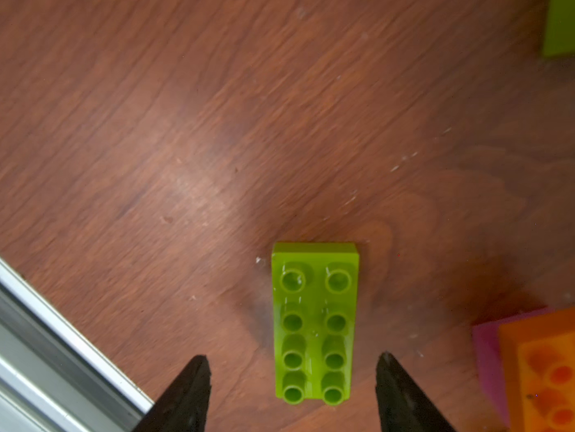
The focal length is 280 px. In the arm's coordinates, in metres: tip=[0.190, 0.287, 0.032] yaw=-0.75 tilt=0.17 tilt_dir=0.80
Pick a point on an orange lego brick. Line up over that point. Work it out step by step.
Orange lego brick: pixel (569, 355)
Where the gripper would land: (296, 344)
Offset right in the picture ~ 0.083 m
Offset up in the picture ~ 0.013 m, after correcting for the viewing angle (in raw pixels, the point is below the landing spot)
Picture right, in the arm's axes = (cos(yaw), sin(yaw)) = (cos(-0.75), sin(-0.75)) = (0.732, -0.682)
Picture up, in the arm's axes = (-sin(yaw), cos(yaw)) = (0.682, 0.732)
Move = offset right * picture right + offset up * picture up = 0.083 * (0.732, -0.682) + 0.013 * (0.682, 0.732) = (0.070, -0.047) m
Goal = tip + move = (0.190, 0.287) + (0.070, -0.047) = (0.260, 0.240) m
Length of the move = sqrt(0.070**2 + (-0.047)**2) = 0.084 m
Lined up to begin with (within 0.02 m)? 0.084 >= 0.02, so no
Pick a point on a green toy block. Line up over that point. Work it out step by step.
Green toy block: pixel (314, 269)
Where the gripper would land: (296, 344)
Offset right in the picture ~ 0.006 m
Offset up in the picture ~ 0.029 m
Picture right, in the arm's axes = (cos(yaw), sin(yaw)) = (cos(-0.75), sin(-0.75)) = (0.732, -0.682)
Picture up, in the arm's axes = (-sin(yaw), cos(yaw)) = (0.682, 0.732)
Move = offset right * picture right + offset up * picture up = 0.006 * (0.732, -0.682) + 0.029 * (0.682, 0.732) = (0.024, 0.017) m
Goal = tip + move = (0.190, 0.287) + (0.024, 0.017) = (0.214, 0.304) m
Length of the move = sqrt(0.024**2 + 0.017**2) = 0.029 m
Lined up to begin with (within 0.02 m)? 0.029 >= 0.02, so no
